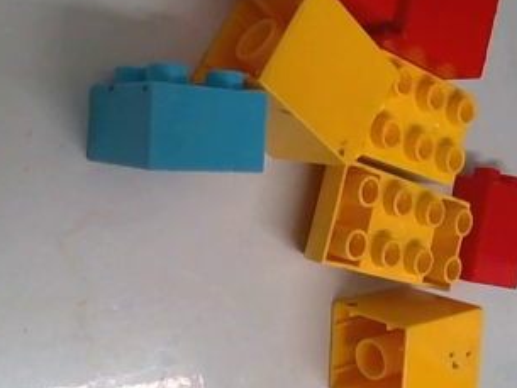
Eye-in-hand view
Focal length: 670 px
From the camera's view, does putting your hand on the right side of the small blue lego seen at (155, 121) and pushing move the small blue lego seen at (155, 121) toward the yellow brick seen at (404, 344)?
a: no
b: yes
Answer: a: no
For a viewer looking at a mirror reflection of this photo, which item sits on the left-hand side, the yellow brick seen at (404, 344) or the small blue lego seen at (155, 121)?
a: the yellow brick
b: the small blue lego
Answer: a: the yellow brick
